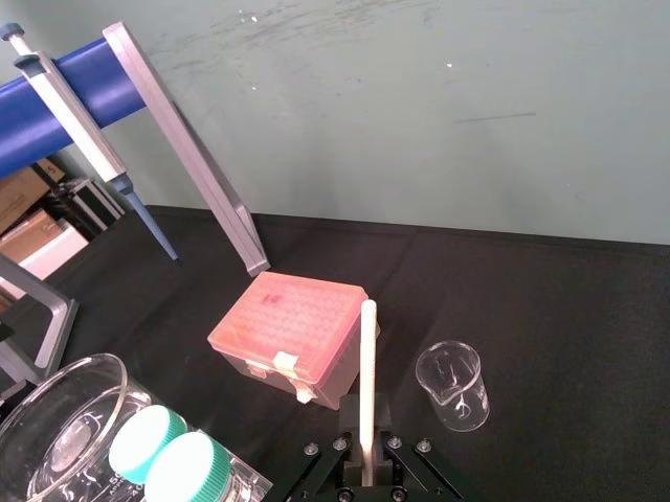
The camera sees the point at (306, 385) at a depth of 0.294 meters.
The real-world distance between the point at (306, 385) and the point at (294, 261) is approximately 0.206 meters.
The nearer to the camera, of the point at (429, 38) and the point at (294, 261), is the point at (294, 261).
